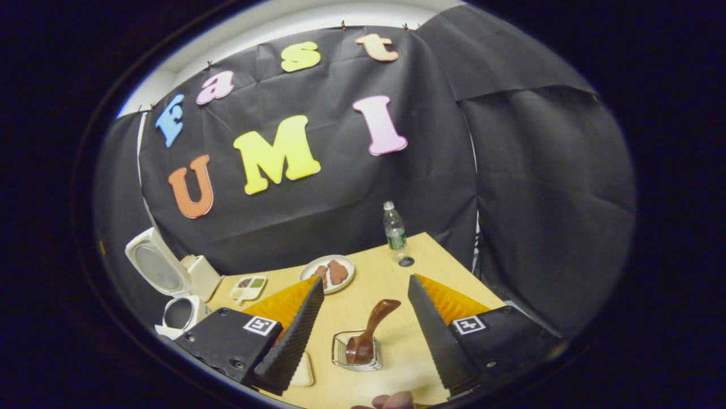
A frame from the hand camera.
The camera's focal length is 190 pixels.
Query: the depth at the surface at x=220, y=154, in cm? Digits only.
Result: 59.7
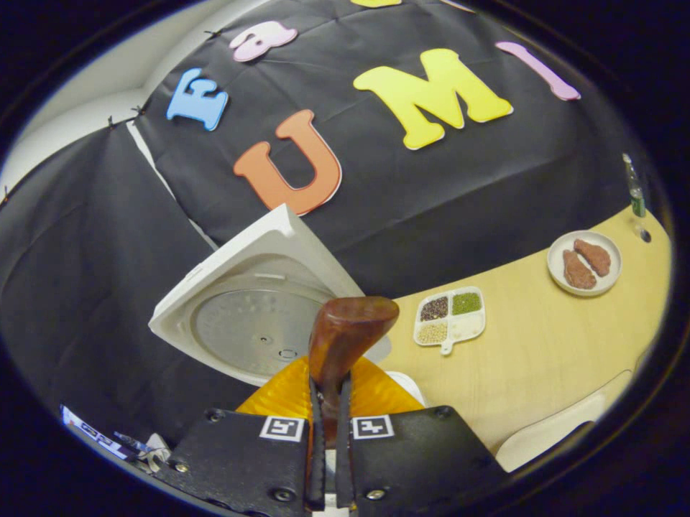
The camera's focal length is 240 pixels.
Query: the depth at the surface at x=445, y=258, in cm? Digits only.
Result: 59.2
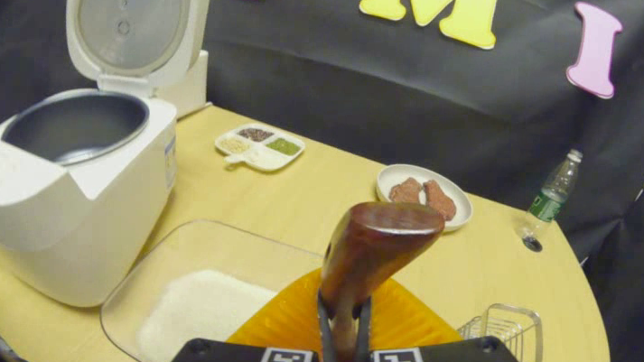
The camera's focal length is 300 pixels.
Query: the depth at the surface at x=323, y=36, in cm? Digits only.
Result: 62.6
